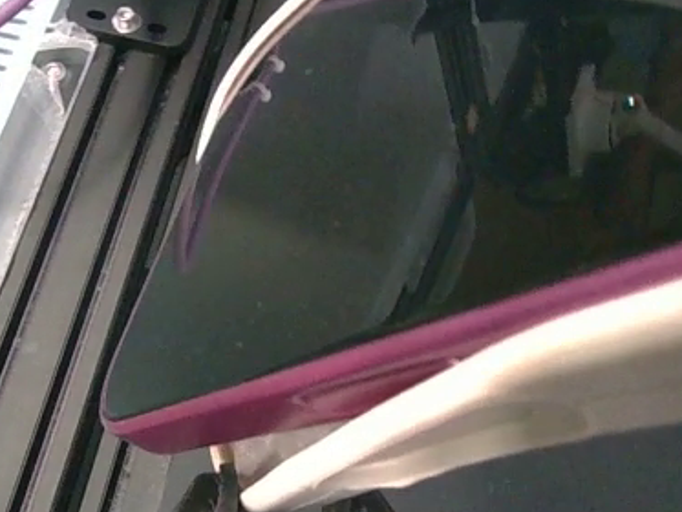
Prompt: Camera distance of pixel (x=41, y=459) (cm)? No need to be exact. Use a full sentence.
Response: Pixel (x=41, y=459) is at a depth of 30cm.

Prompt: At what distance from the camera does pixel (x=10, y=225) appear (cm)? No need to be exact. Use a full sentence.
Response: The depth at pixel (x=10, y=225) is 34cm.

Prompt: please estimate depth for pixel (x=35, y=224)
[cm] No need to be exact. Use a full sentence.
Response: The distance between the lens and pixel (x=35, y=224) is 34cm.

Prompt: how far is it pixel (x=123, y=315) to pixel (x=59, y=346)
[cm] No need to be exact. Use a full sentence.
Response: The segment joining pixel (x=123, y=315) and pixel (x=59, y=346) has a length of 3cm.

